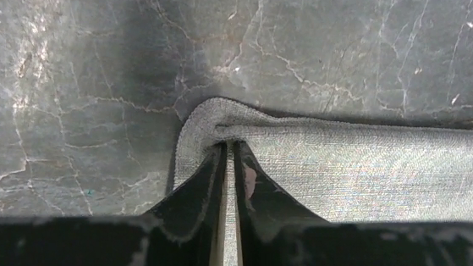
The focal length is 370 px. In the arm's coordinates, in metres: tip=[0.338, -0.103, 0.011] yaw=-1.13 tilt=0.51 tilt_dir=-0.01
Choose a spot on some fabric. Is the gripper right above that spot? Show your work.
Fabric: pixel (365, 172)
Where the gripper would land: (227, 147)
Gap right in the picture ≈ 0.069 m
Gap up in the picture ≈ -0.025 m
Picture right, in the arm's axes = (cos(yaw), sin(yaw)) = (cos(-1.13), sin(-1.13)) = (0.427, -0.904)
Picture up, in the arm's axes = (-sin(yaw), cos(yaw)) = (0.904, 0.427)
Move = gap right × picture right + gap up × picture up = 0.069 × (0.427, -0.904) + (-0.025) × (0.904, 0.427) = (0.007, -0.073) m
Goal = tip + move = (0.338, -0.103) + (0.007, -0.073) = (0.345, -0.176) m
Length of the move = √(0.007² + (-0.073)²) = 0.073 m
Lined up (within 0.02 m)? 0.073 ≥ 0.02, so no
